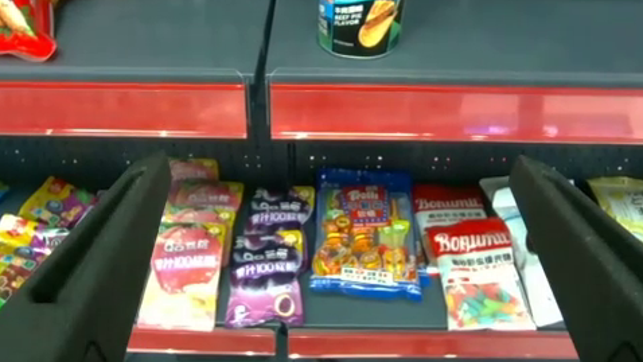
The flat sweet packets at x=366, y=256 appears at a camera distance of 647mm.
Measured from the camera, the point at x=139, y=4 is 400mm away.
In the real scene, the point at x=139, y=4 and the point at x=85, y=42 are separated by 78mm, point to point.
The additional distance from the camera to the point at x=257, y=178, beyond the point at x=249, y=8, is 383mm.
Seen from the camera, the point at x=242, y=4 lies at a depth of 401mm.
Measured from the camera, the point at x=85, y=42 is 344mm away.
